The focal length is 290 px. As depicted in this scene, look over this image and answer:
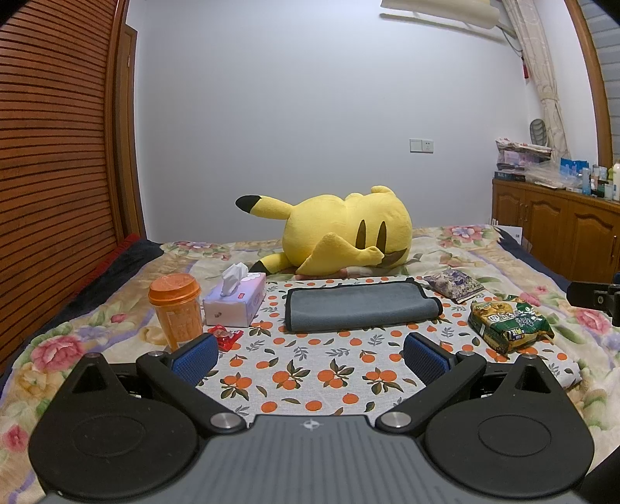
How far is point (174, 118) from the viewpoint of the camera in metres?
1.615

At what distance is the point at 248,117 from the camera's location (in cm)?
164.2

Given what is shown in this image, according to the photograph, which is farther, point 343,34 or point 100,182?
point 343,34

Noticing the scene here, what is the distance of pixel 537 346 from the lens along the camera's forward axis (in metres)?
0.382

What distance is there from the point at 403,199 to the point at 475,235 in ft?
2.749

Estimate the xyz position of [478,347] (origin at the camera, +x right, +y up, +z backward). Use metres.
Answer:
(0.275, -0.130, -0.411)

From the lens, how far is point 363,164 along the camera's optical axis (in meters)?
1.757

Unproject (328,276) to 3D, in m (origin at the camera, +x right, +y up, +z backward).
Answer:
(0.042, -0.021, -0.789)

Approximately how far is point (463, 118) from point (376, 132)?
67.0 cm

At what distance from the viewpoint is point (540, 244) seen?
131.6 cm

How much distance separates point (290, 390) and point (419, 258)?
686 mm

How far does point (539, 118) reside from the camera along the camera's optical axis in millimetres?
1460

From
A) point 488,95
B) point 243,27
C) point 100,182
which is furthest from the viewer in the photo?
point 488,95

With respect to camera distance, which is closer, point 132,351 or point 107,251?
point 132,351

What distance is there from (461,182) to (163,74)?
2.262m

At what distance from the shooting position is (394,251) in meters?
0.799

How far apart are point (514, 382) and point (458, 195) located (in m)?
2.068

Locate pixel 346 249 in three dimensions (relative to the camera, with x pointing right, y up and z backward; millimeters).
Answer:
(86, 50, -733)

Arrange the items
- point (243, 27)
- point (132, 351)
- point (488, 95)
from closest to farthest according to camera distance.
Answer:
point (132, 351)
point (243, 27)
point (488, 95)

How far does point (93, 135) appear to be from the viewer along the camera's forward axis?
0.662 metres

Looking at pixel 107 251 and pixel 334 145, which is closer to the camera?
pixel 107 251

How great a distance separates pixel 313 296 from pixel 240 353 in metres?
0.228

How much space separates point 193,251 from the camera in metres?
1.003
